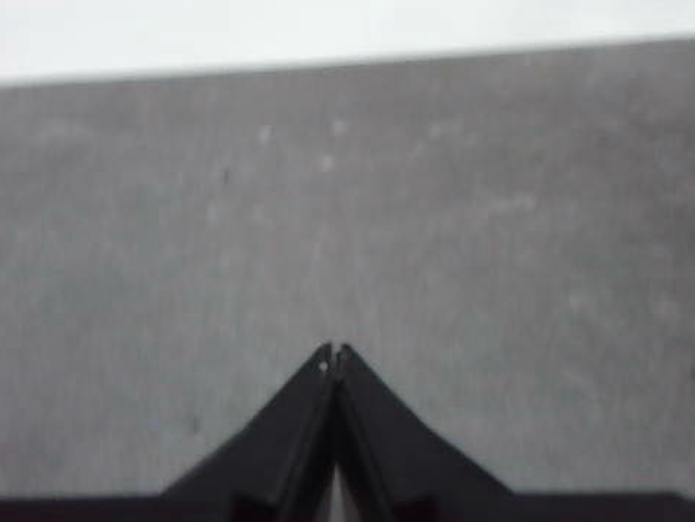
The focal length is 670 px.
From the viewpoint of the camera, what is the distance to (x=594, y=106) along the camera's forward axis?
574 millimetres

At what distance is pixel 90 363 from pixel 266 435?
250mm

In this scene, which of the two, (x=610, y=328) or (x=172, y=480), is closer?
(x=172, y=480)

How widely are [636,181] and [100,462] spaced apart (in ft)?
1.236

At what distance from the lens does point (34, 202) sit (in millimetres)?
457

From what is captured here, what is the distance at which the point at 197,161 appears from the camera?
0.506 meters

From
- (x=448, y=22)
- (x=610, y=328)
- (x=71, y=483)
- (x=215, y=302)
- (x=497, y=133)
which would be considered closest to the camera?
(x=71, y=483)

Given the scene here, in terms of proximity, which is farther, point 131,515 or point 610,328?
point 610,328

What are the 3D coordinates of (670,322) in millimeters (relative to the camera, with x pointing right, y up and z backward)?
(159, -30, -335)

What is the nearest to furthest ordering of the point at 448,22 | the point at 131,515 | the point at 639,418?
the point at 131,515 → the point at 639,418 → the point at 448,22

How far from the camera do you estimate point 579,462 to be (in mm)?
265

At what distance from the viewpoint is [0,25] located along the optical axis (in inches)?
25.56

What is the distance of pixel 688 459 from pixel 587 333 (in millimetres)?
77

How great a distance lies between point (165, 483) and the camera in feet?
0.855

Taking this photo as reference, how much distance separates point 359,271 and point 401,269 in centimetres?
2.4

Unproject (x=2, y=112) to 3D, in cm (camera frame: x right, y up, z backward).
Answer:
(-32.0, 13.8, -61.0)

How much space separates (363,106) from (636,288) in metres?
0.315

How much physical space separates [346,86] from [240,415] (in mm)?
431

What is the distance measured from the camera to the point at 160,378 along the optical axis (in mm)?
309

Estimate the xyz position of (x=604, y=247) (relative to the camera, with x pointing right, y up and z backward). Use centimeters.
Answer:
(14.9, 0.8, -39.1)

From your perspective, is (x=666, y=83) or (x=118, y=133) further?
(x=666, y=83)

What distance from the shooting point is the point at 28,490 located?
0.259m

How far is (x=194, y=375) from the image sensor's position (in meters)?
0.309
